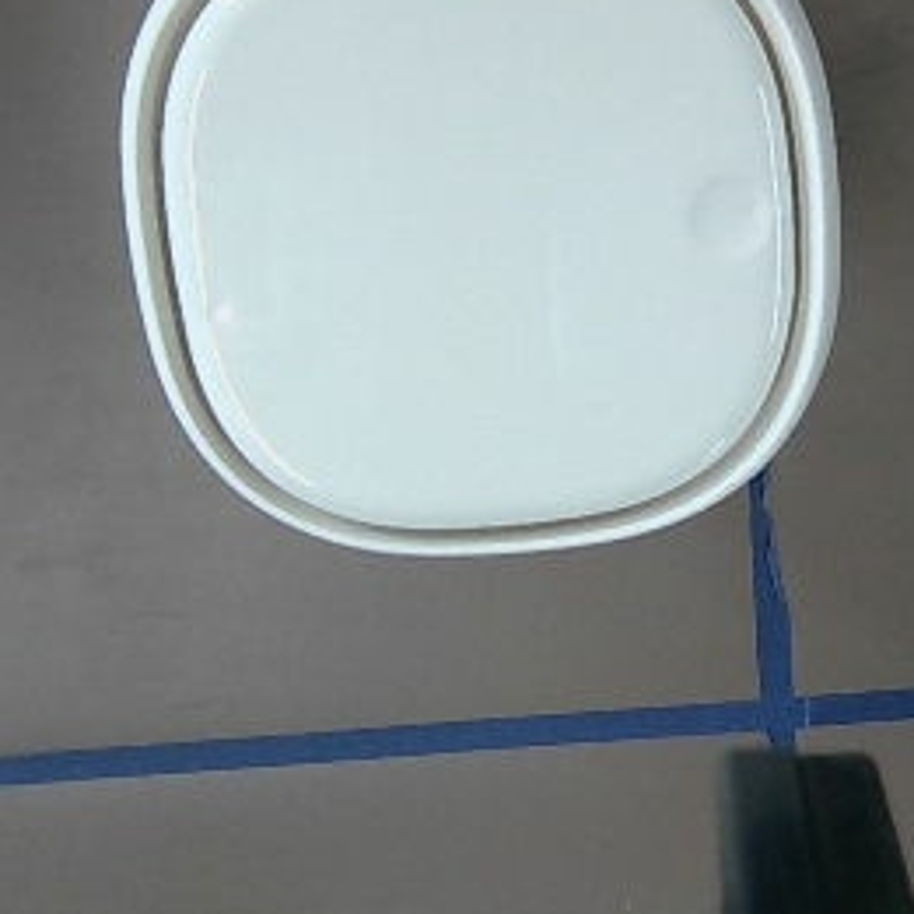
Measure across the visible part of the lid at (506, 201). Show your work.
True size ≈ 13.0 cm
Edges: (129, 235), (830, 172)
Apparent size = sqrt((830 - 129)^2 + (235 - 172)^2) = 704 px
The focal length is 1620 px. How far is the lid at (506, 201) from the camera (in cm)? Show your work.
Distance = focal length * true size / apparent size = 1620 * 13.0 / 704 = 29.9 cm
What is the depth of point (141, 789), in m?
0.476
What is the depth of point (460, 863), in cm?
48.5
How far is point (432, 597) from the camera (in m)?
0.464
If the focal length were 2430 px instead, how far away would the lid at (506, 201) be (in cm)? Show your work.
Distance = focal length * true size / apparent size = 2430 * 13.0 / 704 = 44.9 cm
